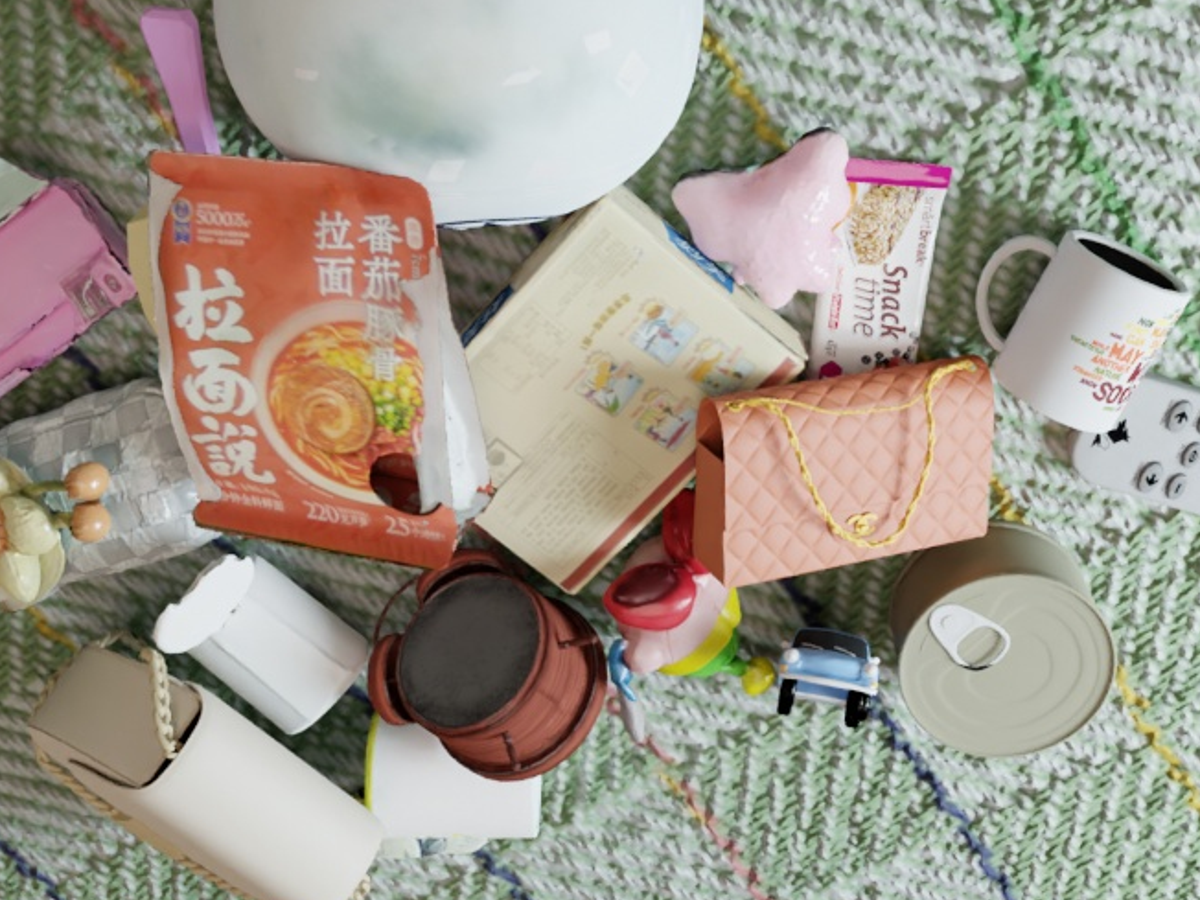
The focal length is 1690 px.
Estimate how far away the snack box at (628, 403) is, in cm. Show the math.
Edge pixels: (478, 527), (731, 276)
Physical span ≈ 20.8 cm
Span in the image = √((731 − 478)² + (527 − 276)²) = 356 px
Distance from the camera = focal length × physical span ÷ span in the image = 1690 × 20.8 ÷ 356 = 98.7 cm
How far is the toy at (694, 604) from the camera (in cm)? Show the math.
Edge pixels: (669, 503), (757, 696)
Physical span ≈ 12.9 cm
Span in the image = √((757 − 669)² + (696 − 503)²) = 212 px
Distance from the camera = focal length × physical span ÷ span in the image = 1690 × 12.9 ÷ 212 = 102.8 cm
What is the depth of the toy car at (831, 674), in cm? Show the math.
Edge pixels: (777, 677), (879, 677)
Physical span ≈ 6.1 cm
Span in the image = 879 − 777 = 102 px
Distance from the camera = focal length × physical span ÷ span in the image = 1690 × 6.1 ÷ 102 = 101.1 cm
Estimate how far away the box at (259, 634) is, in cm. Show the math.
Edge pixels: (187, 590), (344, 694)
Physical span ≈ 11.4 cm
Span in the image = √((344 − 187)² + (694 − 590)²) = 188 px
Distance from the camera = focal length × physical span ÷ span in the image = 1690 × 11.4 ÷ 188 = 102.5 cm
